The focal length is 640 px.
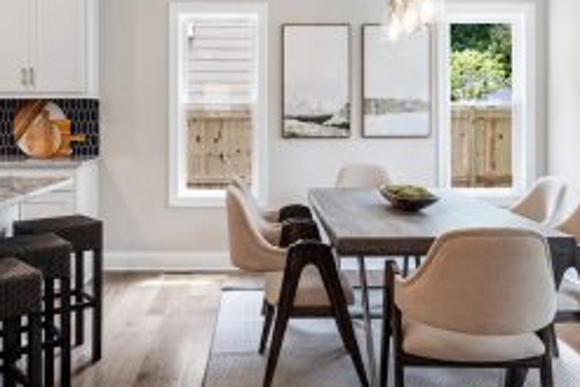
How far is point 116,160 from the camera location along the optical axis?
5043 millimetres

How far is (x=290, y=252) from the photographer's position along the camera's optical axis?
9.08 feet

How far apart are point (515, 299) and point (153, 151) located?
11.5ft

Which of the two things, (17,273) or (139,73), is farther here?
(139,73)

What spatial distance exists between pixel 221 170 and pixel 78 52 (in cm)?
145

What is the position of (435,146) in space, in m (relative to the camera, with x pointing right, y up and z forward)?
(1.17, 0.40, 5.17)

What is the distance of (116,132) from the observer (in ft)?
16.5

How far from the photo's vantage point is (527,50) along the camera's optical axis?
5.15 m

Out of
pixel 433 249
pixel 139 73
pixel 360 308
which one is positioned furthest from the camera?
pixel 139 73

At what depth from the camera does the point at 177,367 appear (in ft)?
10.7

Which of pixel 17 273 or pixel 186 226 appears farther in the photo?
pixel 186 226

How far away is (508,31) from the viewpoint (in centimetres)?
524

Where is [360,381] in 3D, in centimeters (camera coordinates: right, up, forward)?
(31, -82, 295)

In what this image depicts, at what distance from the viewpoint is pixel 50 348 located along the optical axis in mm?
2886

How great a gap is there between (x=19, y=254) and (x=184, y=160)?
102 inches

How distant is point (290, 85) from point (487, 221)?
2478mm

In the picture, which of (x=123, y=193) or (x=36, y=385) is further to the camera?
(x=123, y=193)

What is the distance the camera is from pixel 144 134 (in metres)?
5.03

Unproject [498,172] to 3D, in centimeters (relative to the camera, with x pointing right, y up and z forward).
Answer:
(171, 20, 532)

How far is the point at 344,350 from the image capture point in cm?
346

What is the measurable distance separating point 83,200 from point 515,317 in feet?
11.1

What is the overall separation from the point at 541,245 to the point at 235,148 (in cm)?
338

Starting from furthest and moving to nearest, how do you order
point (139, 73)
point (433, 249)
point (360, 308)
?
point (139, 73)
point (360, 308)
point (433, 249)
